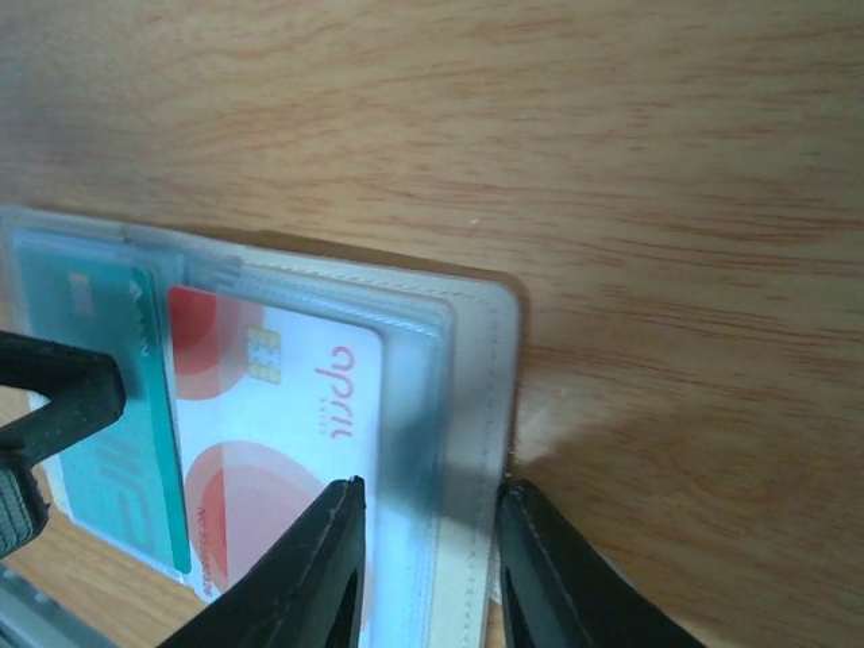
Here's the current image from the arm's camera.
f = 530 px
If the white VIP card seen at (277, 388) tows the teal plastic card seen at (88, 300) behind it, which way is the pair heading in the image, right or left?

Right.

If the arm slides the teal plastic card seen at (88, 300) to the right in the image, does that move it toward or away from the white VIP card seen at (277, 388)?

Toward.

